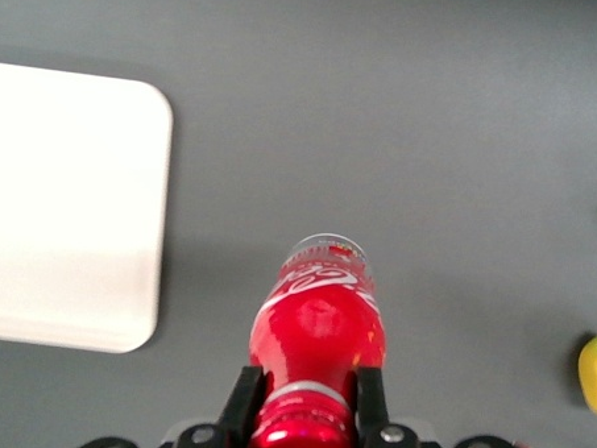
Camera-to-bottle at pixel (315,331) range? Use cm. Approximately 15.5 centimetres.
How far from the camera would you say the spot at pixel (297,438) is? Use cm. Approximately 11.3 centimetres.
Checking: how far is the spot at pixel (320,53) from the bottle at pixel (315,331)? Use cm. Approximately 35.5 centimetres.
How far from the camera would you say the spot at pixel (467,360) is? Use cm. Approximately 49.1 centimetres.
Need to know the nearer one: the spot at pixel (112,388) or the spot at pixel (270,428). The spot at pixel (270,428).
